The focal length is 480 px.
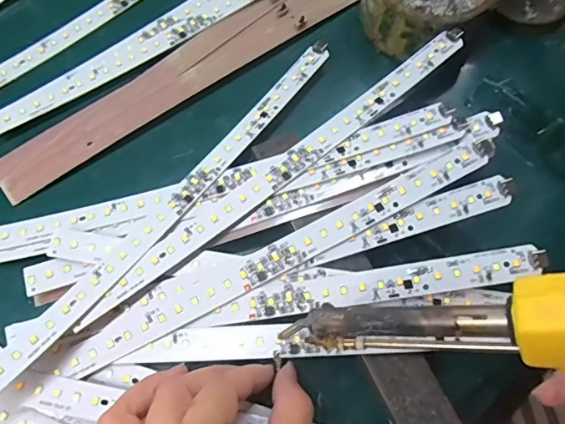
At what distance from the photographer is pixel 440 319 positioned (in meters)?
0.19

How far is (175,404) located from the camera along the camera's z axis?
21.7cm

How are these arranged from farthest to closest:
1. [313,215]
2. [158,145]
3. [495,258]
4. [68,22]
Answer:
[68,22] > [158,145] > [313,215] > [495,258]

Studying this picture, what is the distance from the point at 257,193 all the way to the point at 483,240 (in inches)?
5.62

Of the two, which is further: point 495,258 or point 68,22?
point 68,22

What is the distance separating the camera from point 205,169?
0.29 m

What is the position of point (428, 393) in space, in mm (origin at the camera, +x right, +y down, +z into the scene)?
(75, 94, 247)

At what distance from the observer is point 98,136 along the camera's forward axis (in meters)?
0.30

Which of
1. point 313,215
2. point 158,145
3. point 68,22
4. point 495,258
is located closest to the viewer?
point 495,258

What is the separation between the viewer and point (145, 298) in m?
0.26

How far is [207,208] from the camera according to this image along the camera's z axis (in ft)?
0.92

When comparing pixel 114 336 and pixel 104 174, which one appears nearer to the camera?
pixel 114 336

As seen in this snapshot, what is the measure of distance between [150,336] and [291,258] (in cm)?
8.7

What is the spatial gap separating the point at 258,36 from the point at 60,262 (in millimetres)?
198

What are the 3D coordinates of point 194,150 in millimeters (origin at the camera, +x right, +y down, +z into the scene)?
(-57, -40, 309)

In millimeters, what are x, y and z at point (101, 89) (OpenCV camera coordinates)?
(-122, -82, 322)

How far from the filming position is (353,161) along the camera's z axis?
28.4 cm

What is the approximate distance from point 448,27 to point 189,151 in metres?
0.18

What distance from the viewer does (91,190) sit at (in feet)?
0.97

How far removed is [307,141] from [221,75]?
8.4 cm

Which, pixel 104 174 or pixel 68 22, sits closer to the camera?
pixel 104 174

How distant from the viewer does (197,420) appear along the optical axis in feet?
0.63

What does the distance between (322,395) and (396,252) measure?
0.09 m
